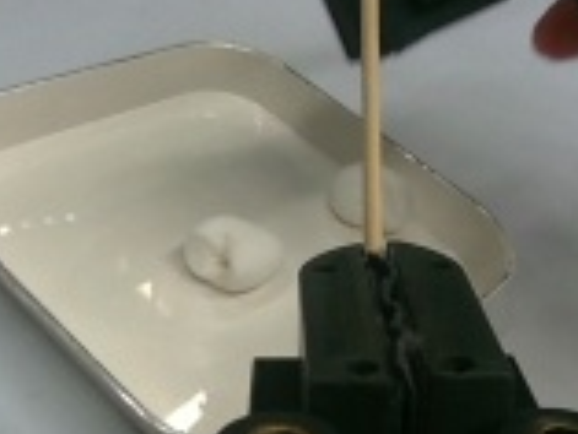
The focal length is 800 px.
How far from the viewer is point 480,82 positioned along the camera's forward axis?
39.7 cm

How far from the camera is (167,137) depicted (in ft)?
0.960

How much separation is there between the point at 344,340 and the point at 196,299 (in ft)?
0.510

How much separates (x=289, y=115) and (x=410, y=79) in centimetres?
8.8

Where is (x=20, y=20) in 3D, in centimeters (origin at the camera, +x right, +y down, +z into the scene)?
(-10.9, -7.9, 33.2)

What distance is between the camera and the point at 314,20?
1.314 ft

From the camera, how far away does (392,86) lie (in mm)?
370

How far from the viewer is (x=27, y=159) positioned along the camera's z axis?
0.263 meters

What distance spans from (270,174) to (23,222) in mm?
90

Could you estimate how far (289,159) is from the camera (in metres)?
0.302

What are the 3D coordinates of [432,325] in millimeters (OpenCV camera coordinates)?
(15, 12, 85)

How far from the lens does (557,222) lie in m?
0.321

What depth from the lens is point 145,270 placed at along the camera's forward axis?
0.788 ft

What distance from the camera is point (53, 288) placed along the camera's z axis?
0.739 ft

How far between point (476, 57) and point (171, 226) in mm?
225

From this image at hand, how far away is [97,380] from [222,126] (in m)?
0.139

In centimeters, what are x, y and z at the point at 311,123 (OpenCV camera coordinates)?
(0.9, -3.6, 31.3)

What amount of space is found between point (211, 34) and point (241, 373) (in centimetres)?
19.1
